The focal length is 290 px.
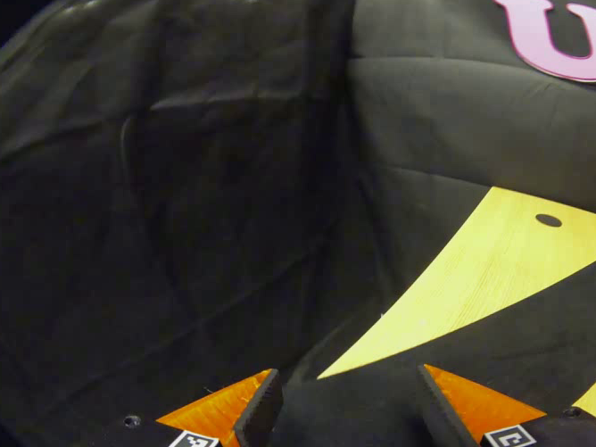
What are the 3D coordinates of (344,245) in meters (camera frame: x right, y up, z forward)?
(0.140, -0.076, 0.834)

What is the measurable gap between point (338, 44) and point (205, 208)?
57.8 cm

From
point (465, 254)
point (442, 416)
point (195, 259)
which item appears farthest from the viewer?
point (195, 259)

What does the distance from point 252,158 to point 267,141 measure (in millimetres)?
49

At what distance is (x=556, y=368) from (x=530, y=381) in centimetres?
3.1

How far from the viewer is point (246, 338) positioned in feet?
1.797

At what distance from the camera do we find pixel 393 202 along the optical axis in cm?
79.7

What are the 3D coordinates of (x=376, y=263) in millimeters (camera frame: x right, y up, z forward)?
(259, -152, 907)

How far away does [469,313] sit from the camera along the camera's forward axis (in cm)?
22.3

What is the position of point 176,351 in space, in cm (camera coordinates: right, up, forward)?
(-22.4, -24.5, 41.6)

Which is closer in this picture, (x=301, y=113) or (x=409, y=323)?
(x=409, y=323)

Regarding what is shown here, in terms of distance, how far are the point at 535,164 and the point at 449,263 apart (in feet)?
1.440

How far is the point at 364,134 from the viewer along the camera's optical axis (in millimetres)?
766

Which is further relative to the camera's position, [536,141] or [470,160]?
[470,160]

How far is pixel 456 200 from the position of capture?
65.5 centimetres

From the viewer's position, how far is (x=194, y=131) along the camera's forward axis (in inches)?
14.88

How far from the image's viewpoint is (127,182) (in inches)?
12.68

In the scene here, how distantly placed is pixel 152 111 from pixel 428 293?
431 mm

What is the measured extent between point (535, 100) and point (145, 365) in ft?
3.197

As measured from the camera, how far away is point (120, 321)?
337 mm

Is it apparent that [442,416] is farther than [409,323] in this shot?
No

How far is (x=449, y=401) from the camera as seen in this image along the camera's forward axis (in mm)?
85

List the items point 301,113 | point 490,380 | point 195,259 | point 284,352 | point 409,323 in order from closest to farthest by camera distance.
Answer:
point 490,380, point 409,323, point 195,259, point 301,113, point 284,352
